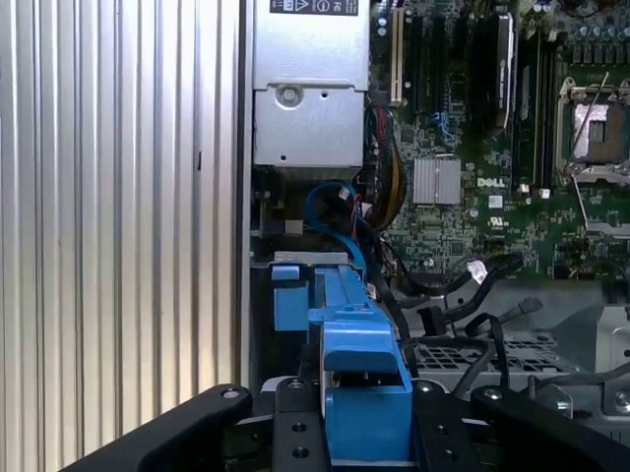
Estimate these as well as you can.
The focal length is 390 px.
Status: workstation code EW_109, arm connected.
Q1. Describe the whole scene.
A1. A robot gripper with black fingers reaches over an opened desktop computer, with a blue plastic part between its fingers. A green Dell circuit board, a silver metal box and bundles of cables are visible inside the case. A ribbed, silvery surface fills the left side.

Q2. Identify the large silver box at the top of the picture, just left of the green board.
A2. It looks like the computer's power supply, in a metal housing.

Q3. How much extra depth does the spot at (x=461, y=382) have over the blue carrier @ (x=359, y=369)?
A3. by 97 millimetres

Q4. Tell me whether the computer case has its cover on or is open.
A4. Open, insides exposed

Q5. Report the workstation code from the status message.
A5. EW_109

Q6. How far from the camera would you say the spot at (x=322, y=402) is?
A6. The camera is 102 millimetres from the spot at (x=322, y=402).

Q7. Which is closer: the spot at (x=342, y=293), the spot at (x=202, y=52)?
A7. Should be the spot at (x=342, y=293).

